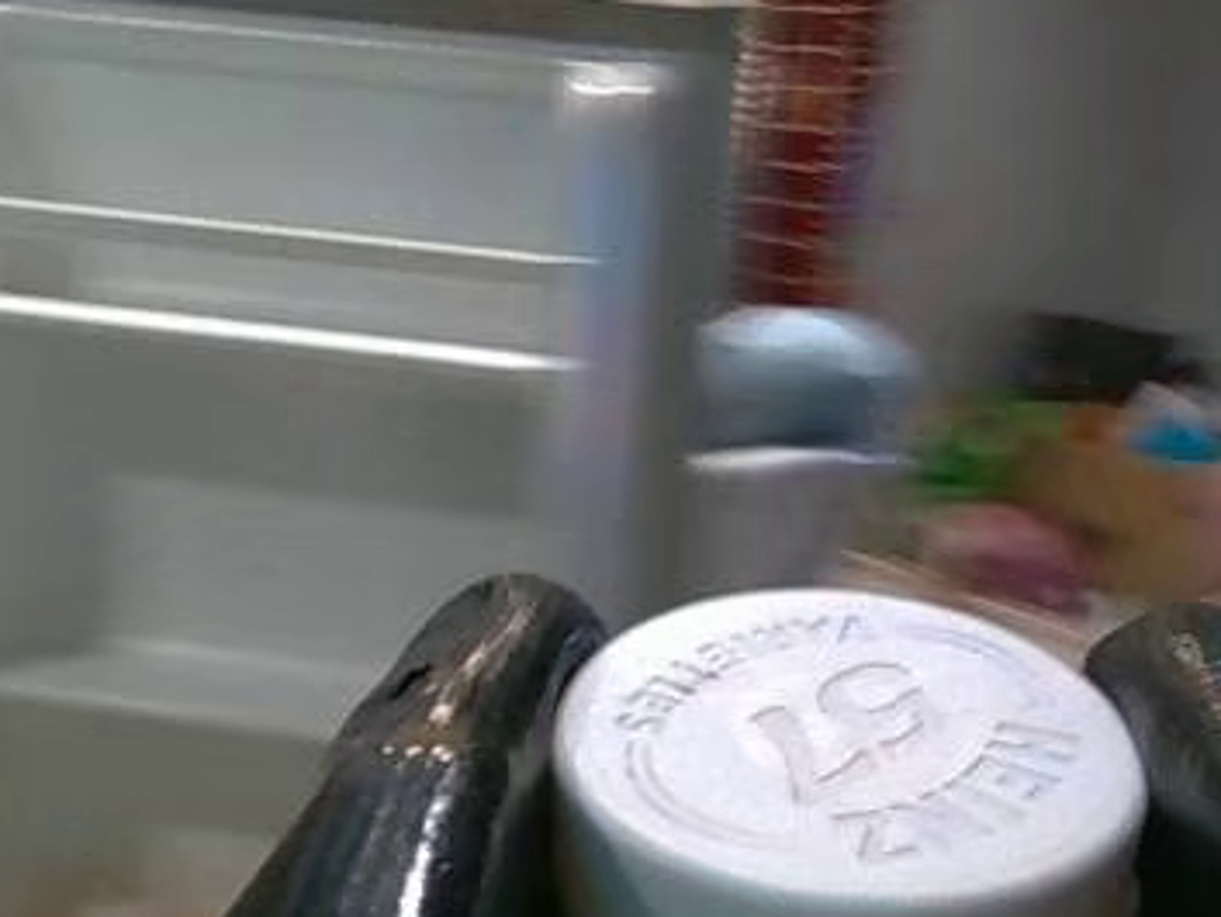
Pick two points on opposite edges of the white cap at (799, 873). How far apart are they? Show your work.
Actual size ≈ 3.1 cm
Endpoints: (572, 873), (1125, 873)
Apparent size = 1125 − 572 = 553 px
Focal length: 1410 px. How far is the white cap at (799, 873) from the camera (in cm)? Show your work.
Distance = focal length × actual size ÷ apparent size = 1410 × 3.1 ÷ 553 = 7.9 cm
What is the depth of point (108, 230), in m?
0.661
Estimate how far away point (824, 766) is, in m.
0.081
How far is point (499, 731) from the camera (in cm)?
7.9
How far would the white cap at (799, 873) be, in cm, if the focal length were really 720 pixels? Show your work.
Distance = focal length × actual size ÷ apparent size = 720 × 3.1 ÷ 553 = 4.0 cm
